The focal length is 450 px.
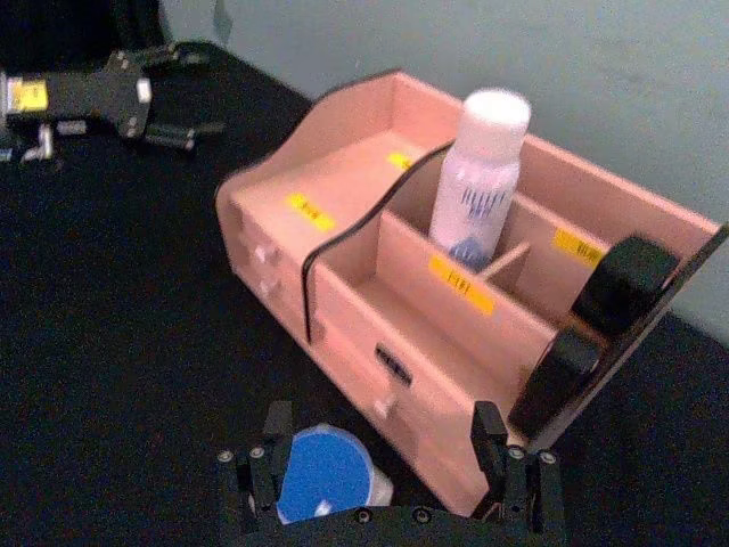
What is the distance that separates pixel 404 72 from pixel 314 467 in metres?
0.431

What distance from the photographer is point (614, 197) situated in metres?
0.288

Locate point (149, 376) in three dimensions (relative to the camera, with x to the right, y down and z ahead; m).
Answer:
(-0.155, 0.075, 0.325)

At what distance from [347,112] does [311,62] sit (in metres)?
0.292

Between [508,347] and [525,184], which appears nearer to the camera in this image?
[508,347]

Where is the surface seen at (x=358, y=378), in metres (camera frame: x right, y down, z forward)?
(-0.003, 0.076, 0.324)

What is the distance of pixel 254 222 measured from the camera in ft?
1.082

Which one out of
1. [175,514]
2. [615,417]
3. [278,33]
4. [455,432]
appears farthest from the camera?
[278,33]

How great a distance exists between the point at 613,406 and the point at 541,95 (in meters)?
0.268

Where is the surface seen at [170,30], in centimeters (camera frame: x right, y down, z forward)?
(-39.2, -49.8, 90.9)

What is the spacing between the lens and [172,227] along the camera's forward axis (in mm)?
441

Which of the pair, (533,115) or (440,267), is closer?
(440,267)

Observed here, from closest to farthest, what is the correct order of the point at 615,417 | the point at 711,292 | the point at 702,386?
1. the point at 615,417
2. the point at 702,386
3. the point at 711,292

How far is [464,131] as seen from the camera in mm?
235

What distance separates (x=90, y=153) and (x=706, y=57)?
59.9 centimetres

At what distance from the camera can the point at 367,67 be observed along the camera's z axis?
54.3 centimetres

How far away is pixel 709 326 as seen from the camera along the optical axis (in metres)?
0.384

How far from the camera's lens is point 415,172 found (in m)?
0.303

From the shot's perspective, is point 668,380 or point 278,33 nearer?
point 668,380

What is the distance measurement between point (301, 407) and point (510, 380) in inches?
5.60

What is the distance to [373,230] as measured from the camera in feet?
1.012

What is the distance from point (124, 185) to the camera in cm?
48.6

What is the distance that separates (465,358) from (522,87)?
0.873 feet
